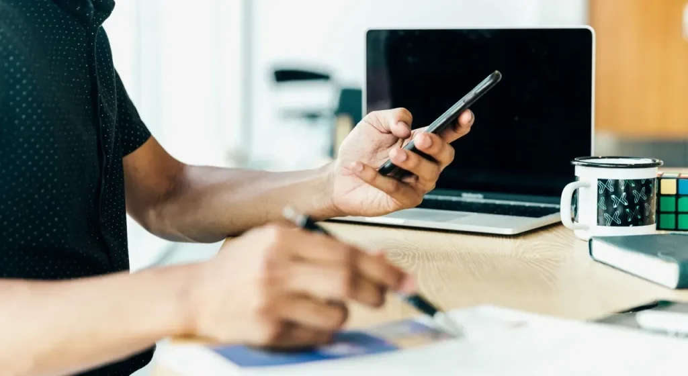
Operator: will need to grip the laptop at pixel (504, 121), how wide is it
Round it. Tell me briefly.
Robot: Maybe 0.3 metres.
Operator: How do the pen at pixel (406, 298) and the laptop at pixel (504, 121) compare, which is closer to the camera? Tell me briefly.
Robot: Looks like the pen.
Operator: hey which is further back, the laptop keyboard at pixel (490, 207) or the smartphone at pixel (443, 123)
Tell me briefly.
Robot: Probably the laptop keyboard.
